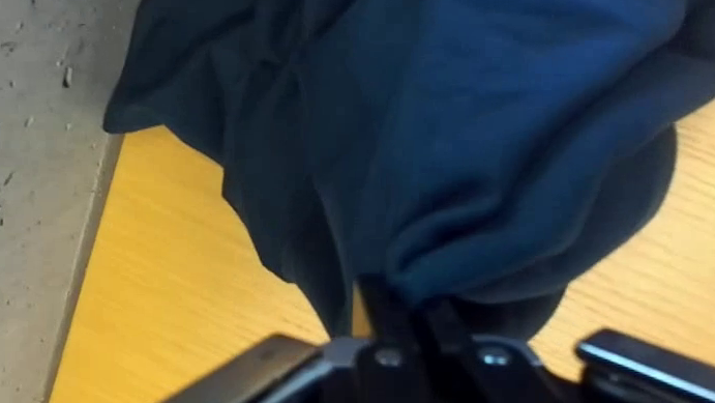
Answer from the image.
If I drew a straight line from the spot at pixel 90,114 to the spot at pixel 93,355, how long would it be (metres)? A rough figure will do. Number only.
0.16

How far is the spot at pixel 154,22 from where the picture was taken (metres)? A rough figure will do. Number only.
0.34

Which is the more faraway one, the spot at pixel 145,309 or the spot at pixel 90,114?
spot at pixel 145,309

Using depth, how far is the spot at pixel 144,253 from the spot at pixel 323,397 (metres)? A rough figure will do. Number only.
0.30

Does the spot at pixel 93,355 or the spot at pixel 323,397 sit farther from the camera?
spot at pixel 93,355

How far is the spot at pixel 144,253 from where the picture was taken (metres)? A rough figure will do. Number only.
0.40

